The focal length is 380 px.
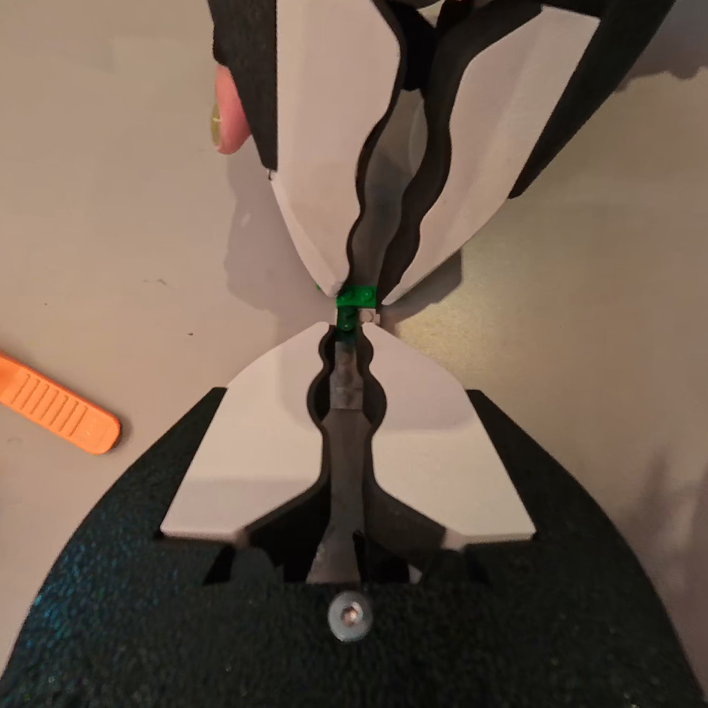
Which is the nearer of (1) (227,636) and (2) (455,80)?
(1) (227,636)

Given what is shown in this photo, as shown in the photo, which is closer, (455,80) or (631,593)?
(631,593)

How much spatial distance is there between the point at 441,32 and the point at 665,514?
0.589 feet

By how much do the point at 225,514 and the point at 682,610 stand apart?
6.77 inches

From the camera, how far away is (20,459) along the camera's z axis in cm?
14.4

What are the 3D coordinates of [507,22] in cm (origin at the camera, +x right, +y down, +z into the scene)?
(3.2, -7.1, 8.1)

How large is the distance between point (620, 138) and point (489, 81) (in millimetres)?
133

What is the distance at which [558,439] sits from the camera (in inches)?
5.91

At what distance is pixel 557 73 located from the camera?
86 mm

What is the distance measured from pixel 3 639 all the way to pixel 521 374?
217 mm

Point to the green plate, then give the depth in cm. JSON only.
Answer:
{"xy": [356, 295], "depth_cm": 15.0}

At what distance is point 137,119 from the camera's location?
0.567ft

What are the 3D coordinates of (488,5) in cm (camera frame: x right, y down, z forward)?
(3.0, -7.9, 8.6)

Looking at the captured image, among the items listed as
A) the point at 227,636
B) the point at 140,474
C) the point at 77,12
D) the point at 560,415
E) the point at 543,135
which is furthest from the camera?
the point at 77,12

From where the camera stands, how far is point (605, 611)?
0.055 m

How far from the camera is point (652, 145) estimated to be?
0.574 ft

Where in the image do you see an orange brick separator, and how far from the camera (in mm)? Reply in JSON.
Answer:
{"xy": [28, 395], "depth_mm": 143}

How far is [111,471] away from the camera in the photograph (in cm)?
14.4

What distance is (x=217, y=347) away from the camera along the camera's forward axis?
154 millimetres
